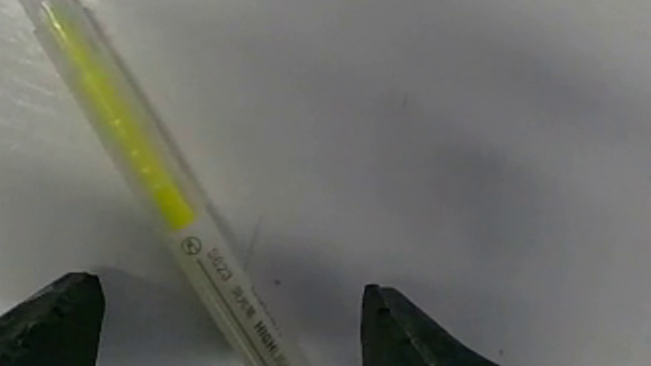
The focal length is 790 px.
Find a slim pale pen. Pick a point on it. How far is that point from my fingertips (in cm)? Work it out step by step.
Where the fingertips would meet: pixel (224, 299), depth ~ 14.9 cm
Slim pale pen: pixel (68, 34), depth ~ 14.1 cm
Ahead = object depth - fingertip depth = 14.1 - 14.9 = -0.8 cm
Right of the fingertips ~ -2.8 cm
Down from the fingertips ~ -4.9 cm
Straight-line distance = sqrt(ahead**2 + right**2 + down**2) = sqrt((-0.8)**2 + (-2.8)**2 + (-4.9)**2) = 5.7 cm
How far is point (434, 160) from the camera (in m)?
0.154
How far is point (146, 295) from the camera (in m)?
0.155
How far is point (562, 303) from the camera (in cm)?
16.3
